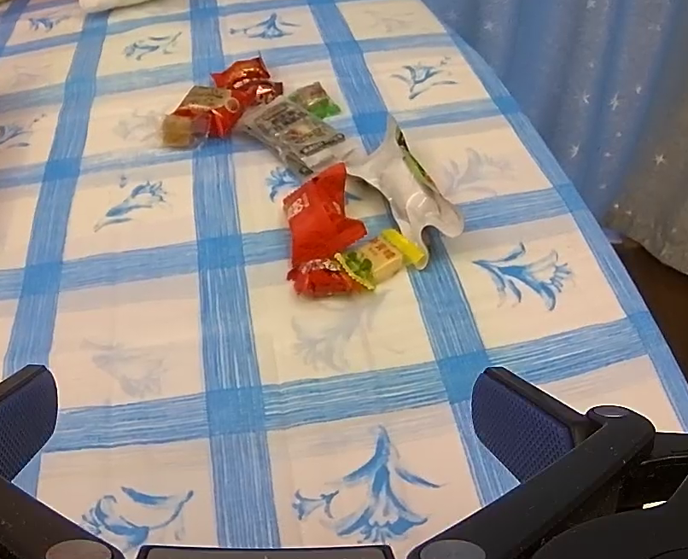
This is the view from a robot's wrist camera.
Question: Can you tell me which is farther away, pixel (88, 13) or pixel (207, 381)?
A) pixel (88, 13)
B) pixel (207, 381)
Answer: A

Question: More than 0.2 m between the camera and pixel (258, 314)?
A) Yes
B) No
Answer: A

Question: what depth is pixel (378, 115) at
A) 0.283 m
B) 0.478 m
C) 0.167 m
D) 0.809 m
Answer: B

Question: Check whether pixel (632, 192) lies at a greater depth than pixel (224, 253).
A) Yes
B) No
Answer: A

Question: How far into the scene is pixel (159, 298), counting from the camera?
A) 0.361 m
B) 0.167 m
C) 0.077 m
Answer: A

